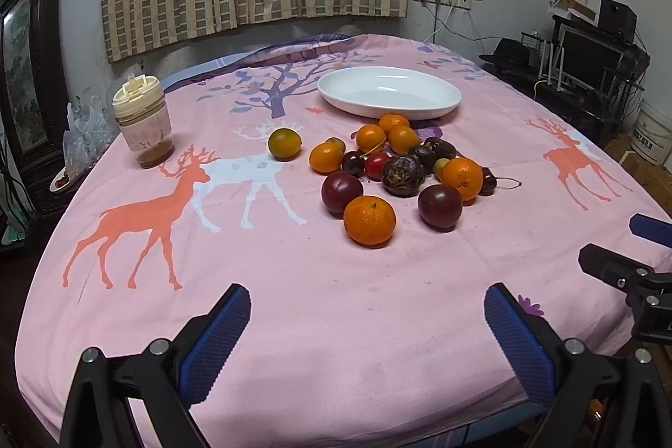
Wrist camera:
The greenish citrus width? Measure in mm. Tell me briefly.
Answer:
The width across the greenish citrus works out to 43 mm.
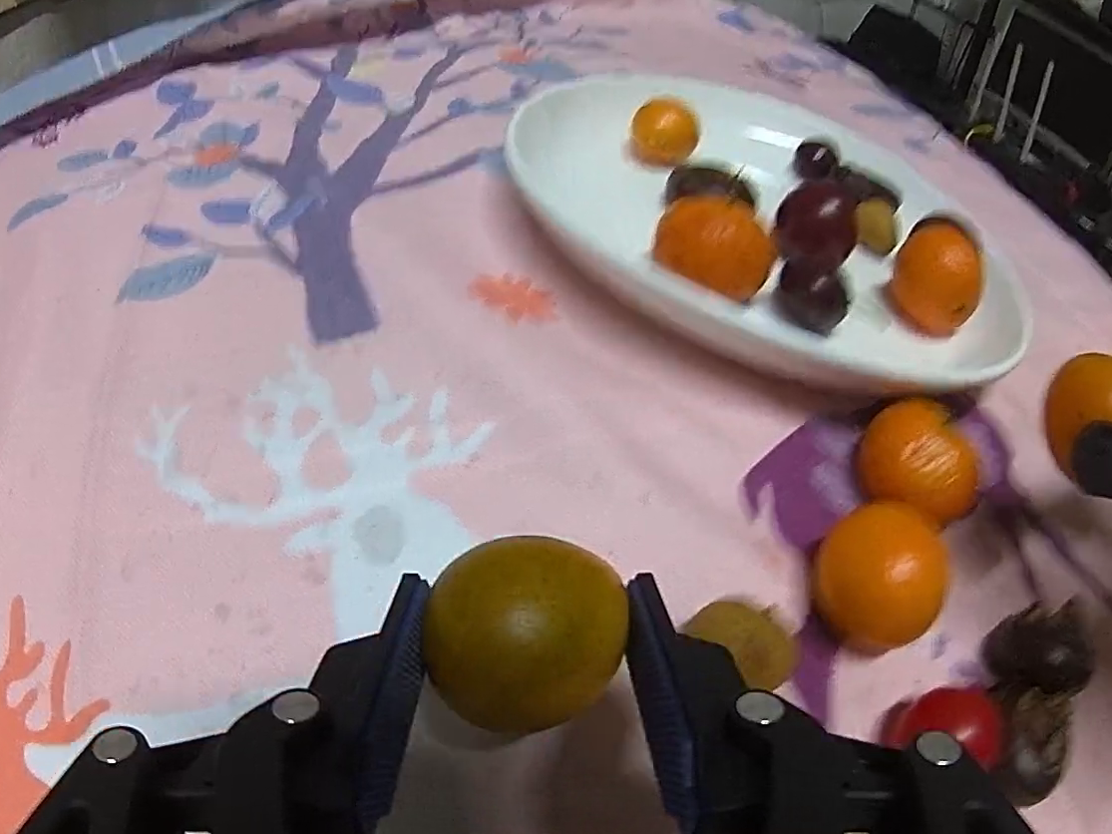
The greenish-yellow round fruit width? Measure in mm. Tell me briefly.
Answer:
The width across the greenish-yellow round fruit works out to 36 mm.
